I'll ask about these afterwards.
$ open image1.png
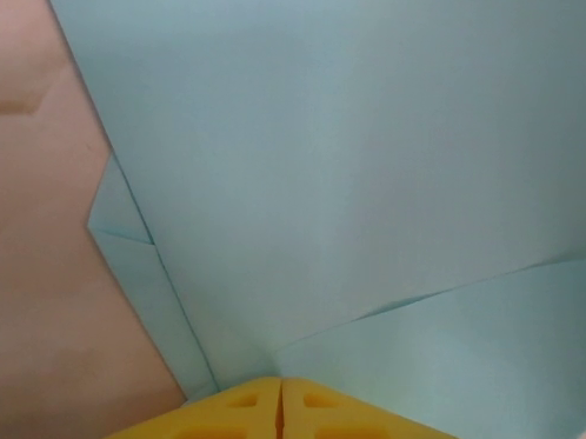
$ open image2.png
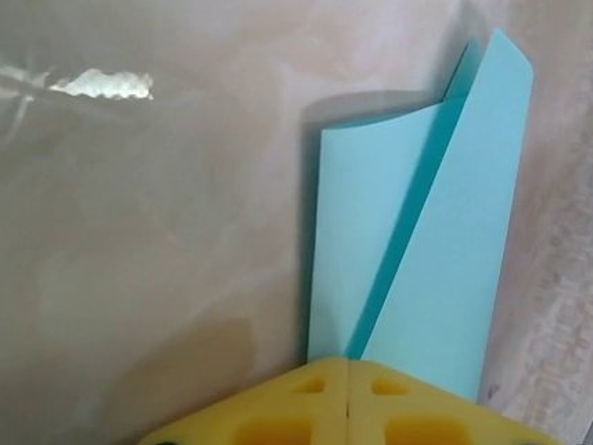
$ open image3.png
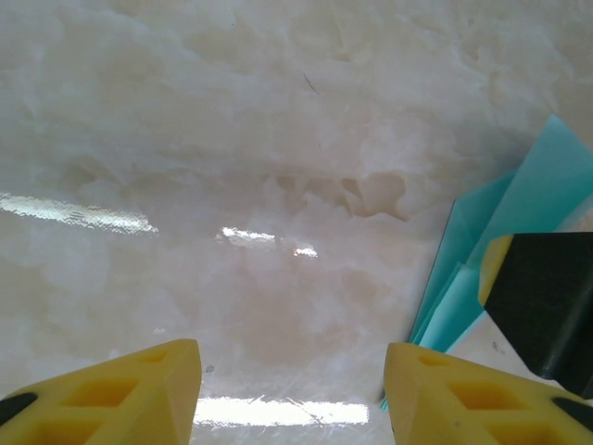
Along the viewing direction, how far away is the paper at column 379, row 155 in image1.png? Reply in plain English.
About 9.9 centimetres.

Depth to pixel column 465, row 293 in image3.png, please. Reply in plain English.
Roughly 21.6 centimetres from the viewpoint.

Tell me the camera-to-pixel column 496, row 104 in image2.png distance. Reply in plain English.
Approximately 12.7 centimetres.

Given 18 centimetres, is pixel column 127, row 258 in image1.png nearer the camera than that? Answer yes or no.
Yes.

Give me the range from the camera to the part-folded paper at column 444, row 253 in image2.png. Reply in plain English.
About 12.3 centimetres from the camera.

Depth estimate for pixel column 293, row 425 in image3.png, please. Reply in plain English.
Looks like 19.5 centimetres.

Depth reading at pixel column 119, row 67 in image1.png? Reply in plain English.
7.4 centimetres.

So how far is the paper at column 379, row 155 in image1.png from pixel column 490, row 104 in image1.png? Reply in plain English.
That's roughly 3.8 centimetres.

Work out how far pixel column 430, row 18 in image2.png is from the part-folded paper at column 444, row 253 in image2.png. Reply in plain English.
Just about 5.2 centimetres.

